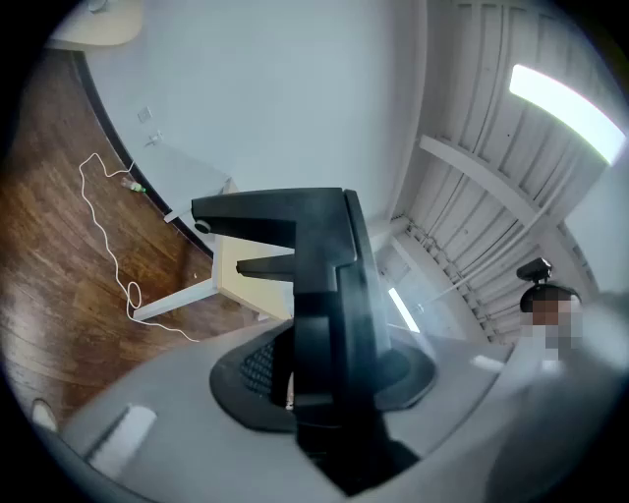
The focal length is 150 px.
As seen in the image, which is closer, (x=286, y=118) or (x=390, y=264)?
(x=286, y=118)

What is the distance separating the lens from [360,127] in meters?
0.970

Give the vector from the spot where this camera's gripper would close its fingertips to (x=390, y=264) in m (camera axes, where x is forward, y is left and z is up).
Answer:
(3.240, -1.775, -0.285)

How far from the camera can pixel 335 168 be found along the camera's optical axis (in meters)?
1.238

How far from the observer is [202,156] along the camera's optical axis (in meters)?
0.772

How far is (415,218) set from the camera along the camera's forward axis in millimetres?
2094

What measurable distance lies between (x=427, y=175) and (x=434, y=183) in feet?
0.517

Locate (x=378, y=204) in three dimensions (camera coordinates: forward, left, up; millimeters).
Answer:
(1898, -853, 630)

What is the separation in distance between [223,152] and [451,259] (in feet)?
9.055

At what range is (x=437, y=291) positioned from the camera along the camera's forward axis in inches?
66.05

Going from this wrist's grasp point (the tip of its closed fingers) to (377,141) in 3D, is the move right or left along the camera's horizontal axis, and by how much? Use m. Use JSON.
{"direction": "right", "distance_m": 0.555}

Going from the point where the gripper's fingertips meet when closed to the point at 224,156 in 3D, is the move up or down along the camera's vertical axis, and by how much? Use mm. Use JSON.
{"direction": "up", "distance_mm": 712}

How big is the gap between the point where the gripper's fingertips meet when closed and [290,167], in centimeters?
123.3

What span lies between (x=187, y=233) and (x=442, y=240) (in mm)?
3066

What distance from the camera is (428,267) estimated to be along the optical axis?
1.894 metres

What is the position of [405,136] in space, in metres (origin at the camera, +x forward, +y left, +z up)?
(1.138, -0.891, 1.154)

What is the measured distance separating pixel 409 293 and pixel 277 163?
341.7cm

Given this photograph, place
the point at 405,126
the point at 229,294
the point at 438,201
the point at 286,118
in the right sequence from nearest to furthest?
the point at 229,294, the point at 286,118, the point at 405,126, the point at 438,201

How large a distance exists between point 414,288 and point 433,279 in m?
1.047

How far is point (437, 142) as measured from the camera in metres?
1.002

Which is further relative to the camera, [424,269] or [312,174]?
[424,269]

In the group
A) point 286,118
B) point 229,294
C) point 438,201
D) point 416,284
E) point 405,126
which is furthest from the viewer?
point 416,284

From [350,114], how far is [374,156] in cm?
51.8

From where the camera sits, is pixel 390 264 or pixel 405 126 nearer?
pixel 405 126

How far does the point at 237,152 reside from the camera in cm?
85.5

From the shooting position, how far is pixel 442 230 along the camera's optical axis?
1657 mm

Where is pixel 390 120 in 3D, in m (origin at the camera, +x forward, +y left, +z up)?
(0.977, -0.653, 1.154)
